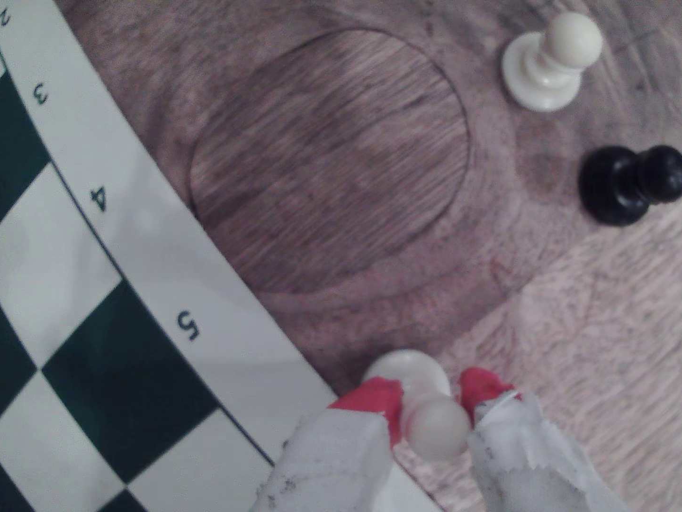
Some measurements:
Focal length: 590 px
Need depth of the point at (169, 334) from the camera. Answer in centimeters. 12.4 cm
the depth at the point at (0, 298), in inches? 4.9 in
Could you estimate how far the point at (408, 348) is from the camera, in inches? 4.9 in
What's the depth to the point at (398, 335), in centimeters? 12.4 cm
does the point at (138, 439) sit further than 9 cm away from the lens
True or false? true
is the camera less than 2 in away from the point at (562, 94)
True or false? false
